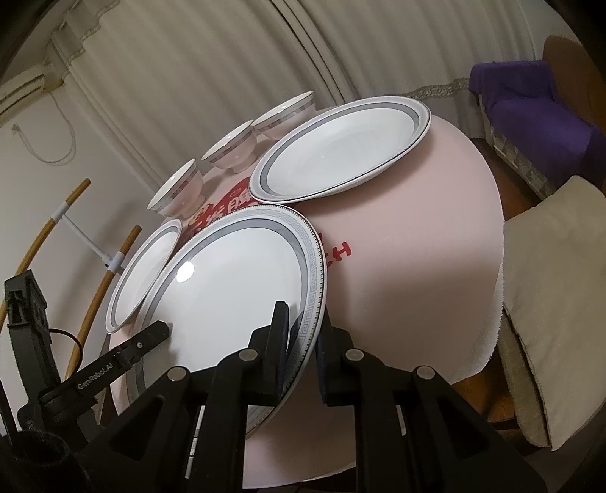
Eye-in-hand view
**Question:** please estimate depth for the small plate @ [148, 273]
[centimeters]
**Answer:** Approximately 31.7cm.

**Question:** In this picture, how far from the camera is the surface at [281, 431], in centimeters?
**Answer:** Approximately 9.5cm.

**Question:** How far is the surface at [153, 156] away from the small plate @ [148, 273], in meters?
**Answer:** Approximately 1.360m.

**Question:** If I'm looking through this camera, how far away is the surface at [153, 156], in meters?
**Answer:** Approximately 1.249m.

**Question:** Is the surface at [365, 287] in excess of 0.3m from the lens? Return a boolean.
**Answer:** False

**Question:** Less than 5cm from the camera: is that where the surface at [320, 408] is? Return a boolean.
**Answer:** False

